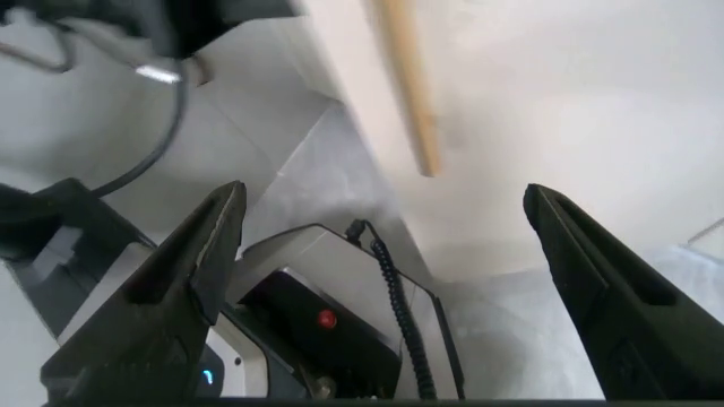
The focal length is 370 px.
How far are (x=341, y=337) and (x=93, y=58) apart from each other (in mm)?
584

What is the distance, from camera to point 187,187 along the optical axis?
2.710 ft

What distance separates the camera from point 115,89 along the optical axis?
617 mm

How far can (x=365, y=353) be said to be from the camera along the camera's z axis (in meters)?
0.593

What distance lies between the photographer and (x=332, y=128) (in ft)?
3.410

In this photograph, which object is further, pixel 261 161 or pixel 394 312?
pixel 261 161

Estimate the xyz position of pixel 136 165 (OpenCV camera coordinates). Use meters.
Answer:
(-0.442, -0.073, 0.723)

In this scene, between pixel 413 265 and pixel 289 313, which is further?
pixel 413 265

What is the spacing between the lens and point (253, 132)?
0.866 meters

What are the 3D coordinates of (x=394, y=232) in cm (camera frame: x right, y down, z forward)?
(7.5, 6.9, 87.7)

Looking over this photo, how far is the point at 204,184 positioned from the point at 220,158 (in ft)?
0.245

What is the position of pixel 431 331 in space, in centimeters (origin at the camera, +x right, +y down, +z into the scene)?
(12.0, 22.4, 64.6)

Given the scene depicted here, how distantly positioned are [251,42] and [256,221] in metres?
0.478

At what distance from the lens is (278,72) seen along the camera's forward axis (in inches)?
32.51

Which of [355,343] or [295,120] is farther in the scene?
[295,120]

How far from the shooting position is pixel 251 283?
0.633 meters

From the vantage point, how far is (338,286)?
2.066 ft

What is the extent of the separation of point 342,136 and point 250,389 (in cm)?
74.4

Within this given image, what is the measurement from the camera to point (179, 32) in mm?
199

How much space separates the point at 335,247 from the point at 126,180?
0.431m

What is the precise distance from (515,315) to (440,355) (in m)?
0.187
